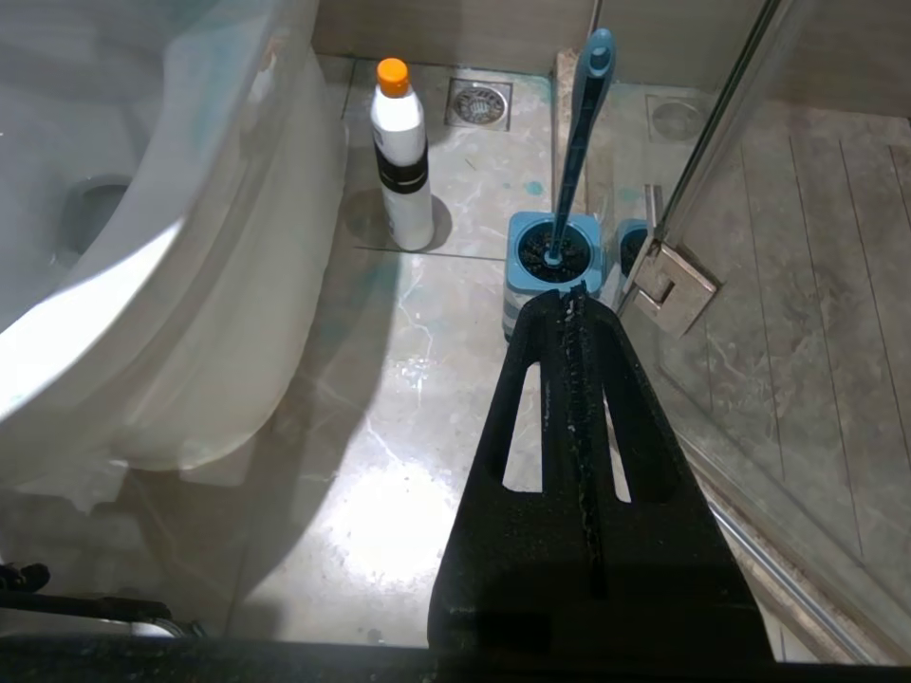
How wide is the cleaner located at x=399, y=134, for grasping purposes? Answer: 6 centimetres
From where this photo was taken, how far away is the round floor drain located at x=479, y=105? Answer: 97 centimetres
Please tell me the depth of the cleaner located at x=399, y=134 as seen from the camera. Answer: 66 centimetres
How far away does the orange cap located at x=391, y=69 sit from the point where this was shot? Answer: 62 centimetres
